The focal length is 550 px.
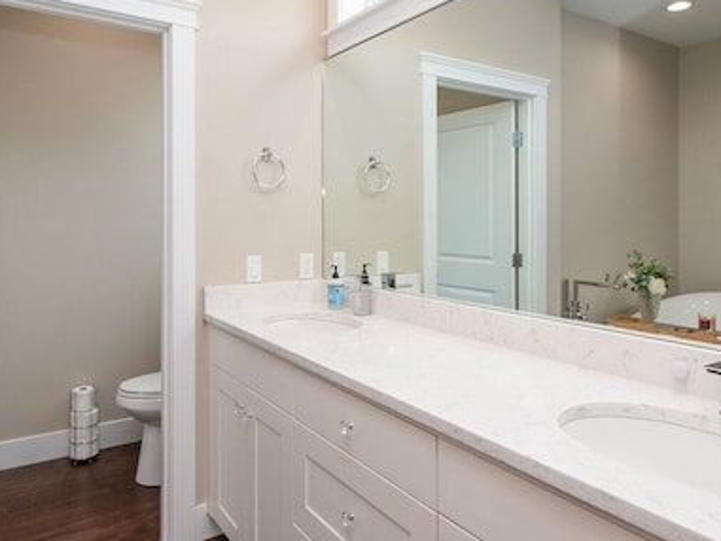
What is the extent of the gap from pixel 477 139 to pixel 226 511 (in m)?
1.66

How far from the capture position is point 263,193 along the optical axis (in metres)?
2.37

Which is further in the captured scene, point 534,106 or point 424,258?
point 424,258

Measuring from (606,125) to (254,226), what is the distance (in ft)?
4.68

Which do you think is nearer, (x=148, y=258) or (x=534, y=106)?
(x=534, y=106)

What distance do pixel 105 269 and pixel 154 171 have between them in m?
0.64

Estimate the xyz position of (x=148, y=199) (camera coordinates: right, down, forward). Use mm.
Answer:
(-1262, -430, 3254)

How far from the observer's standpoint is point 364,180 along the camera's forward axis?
2.46 metres

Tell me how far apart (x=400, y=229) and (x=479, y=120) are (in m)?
0.59

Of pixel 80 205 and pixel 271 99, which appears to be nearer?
pixel 271 99

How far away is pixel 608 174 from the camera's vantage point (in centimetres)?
152

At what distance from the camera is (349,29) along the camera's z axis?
2.31m

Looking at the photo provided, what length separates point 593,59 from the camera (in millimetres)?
1546

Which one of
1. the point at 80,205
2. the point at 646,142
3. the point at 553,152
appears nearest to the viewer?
the point at 646,142

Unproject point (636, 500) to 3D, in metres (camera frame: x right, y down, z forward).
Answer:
(0.37, 0.31, 0.77)

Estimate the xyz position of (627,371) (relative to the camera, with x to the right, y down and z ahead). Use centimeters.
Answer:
(65, 24, 137)

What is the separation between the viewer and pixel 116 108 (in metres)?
3.11

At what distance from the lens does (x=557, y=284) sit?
1.63m

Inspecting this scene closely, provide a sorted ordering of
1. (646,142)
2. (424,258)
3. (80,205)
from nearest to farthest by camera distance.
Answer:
(646,142) → (424,258) → (80,205)

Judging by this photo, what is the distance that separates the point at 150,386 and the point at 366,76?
1.82m

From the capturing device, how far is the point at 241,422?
1985 mm

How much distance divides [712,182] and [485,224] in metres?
0.77

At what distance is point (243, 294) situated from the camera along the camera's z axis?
2325mm
